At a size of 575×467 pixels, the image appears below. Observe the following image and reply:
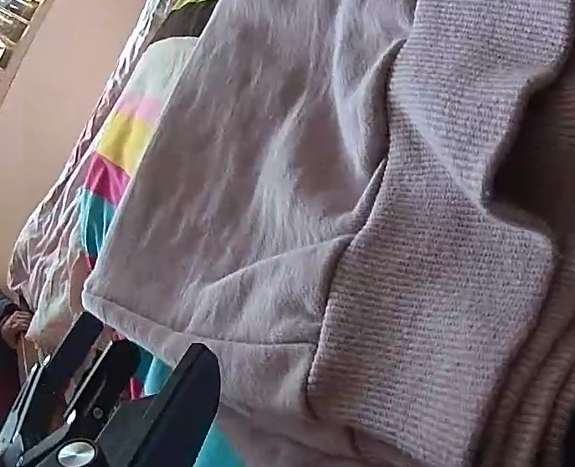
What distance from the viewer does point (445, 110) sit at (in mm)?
115

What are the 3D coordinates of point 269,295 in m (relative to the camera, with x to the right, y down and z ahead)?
(-0.006, 0.019, 0.157)

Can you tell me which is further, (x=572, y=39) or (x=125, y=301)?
(x=125, y=301)

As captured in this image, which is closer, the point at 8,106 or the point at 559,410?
the point at 559,410

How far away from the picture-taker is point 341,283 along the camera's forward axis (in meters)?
0.128

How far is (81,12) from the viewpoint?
1.980 metres

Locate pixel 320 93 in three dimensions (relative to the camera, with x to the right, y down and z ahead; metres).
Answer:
(0.011, -0.050, 0.180)

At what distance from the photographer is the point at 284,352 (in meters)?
0.143

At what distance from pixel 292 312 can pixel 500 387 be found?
6.6cm

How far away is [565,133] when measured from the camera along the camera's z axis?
95 mm

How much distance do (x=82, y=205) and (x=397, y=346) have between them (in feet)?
1.751

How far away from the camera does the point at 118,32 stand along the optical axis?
6.733ft

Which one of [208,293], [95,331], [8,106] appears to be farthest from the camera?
[8,106]

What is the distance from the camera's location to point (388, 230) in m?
0.123

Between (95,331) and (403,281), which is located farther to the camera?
(95,331)

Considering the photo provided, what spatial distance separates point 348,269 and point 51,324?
897mm

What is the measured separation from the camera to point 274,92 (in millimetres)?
203

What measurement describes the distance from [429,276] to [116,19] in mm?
2286

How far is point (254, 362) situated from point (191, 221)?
8.6 cm

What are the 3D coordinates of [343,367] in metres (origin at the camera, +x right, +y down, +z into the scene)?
(0.013, 0.033, 0.124)

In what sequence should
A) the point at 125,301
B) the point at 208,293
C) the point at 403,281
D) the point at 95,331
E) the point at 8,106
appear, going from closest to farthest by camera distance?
the point at 403,281 → the point at 208,293 → the point at 125,301 → the point at 95,331 → the point at 8,106

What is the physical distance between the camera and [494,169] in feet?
0.327

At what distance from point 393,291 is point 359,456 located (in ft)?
0.201
